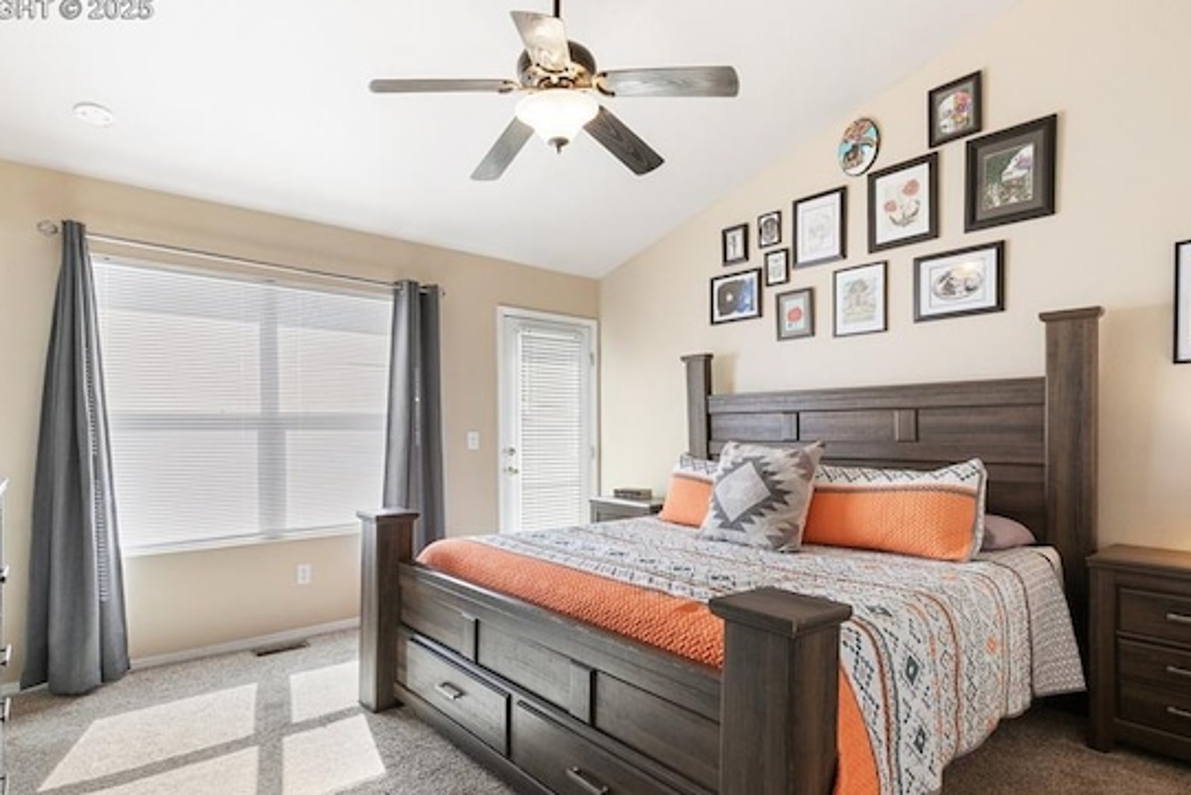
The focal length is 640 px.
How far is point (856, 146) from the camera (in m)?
3.499
